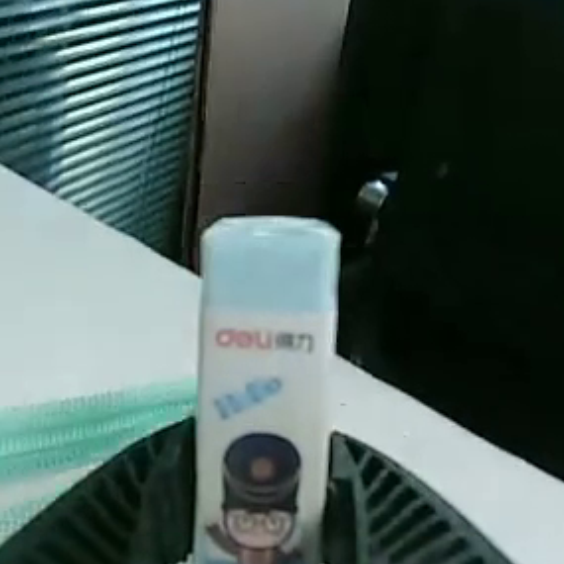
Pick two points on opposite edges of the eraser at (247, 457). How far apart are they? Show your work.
Physical size: about 1.8 cm
Edge pixels: (196, 456), (327, 460)
Size in the image = sqrt((327 - 196)^2 + (460 - 456)^2) = 131 px
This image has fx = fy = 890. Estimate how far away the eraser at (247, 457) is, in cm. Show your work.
Depth = focal length * physical size / size in the image = 890 * 1.8 / 131 = 12.2 cm
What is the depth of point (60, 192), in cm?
114.8
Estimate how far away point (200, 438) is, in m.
0.123
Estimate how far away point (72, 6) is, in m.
1.026
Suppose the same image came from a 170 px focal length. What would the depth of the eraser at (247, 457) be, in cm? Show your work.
Depth = focal length * physical size / size in the image = 170 * 1.8 / 131 = 2.3 cm
